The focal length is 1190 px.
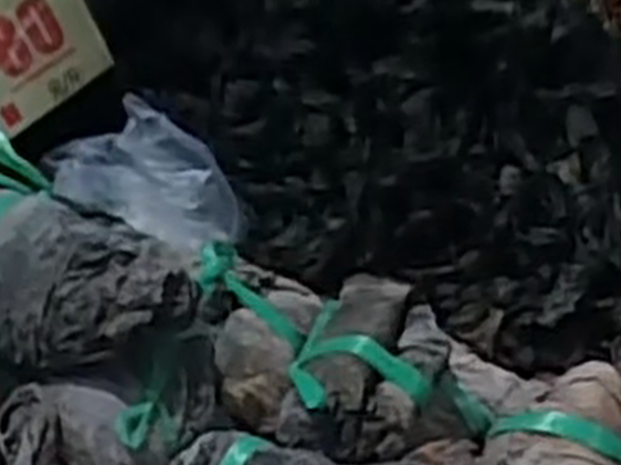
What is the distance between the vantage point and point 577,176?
2.353 ft

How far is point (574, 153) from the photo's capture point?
2.353ft

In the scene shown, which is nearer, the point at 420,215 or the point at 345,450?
the point at 345,450

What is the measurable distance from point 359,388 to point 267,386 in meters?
0.067

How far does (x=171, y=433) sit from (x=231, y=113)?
0.332m

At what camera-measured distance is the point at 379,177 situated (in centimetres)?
75.3

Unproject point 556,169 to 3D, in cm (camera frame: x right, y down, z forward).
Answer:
(15.1, -3.8, 73.0)

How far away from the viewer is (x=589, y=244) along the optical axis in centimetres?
70.2

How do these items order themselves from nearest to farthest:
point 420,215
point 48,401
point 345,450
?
1. point 48,401
2. point 345,450
3. point 420,215

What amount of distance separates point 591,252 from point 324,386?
0.220 metres

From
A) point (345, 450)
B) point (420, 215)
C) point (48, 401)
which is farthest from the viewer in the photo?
point (420, 215)

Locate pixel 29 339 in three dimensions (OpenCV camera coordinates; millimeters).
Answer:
(-120, 46, 515)

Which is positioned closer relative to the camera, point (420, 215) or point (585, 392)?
point (585, 392)

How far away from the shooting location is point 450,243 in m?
0.731

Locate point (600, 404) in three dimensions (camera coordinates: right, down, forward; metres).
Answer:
(0.151, 0.090, 0.613)

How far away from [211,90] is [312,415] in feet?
1.077

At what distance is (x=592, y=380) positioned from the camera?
0.619m

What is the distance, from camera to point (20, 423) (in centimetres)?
50.4

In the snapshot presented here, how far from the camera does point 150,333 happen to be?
0.536m

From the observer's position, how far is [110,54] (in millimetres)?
833

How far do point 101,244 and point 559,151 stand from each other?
1.074 feet

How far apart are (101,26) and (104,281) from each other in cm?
36.1

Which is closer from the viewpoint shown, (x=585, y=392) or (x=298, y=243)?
(x=585, y=392)
